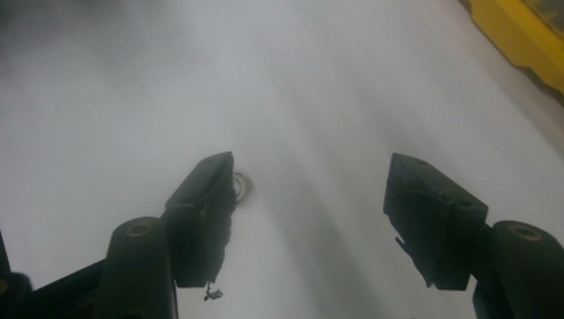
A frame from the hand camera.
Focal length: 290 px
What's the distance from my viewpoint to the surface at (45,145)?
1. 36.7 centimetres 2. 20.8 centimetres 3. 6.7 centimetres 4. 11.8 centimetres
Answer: 2.
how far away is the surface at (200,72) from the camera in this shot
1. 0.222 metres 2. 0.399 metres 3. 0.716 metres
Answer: 1.
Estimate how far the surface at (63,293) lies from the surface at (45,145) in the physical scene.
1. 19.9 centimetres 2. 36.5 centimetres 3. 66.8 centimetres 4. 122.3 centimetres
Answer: 1.
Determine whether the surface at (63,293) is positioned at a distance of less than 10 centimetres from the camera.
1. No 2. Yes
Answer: 2.
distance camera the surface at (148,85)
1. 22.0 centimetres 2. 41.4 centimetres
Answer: 1.
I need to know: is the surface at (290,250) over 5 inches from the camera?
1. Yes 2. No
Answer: 1.
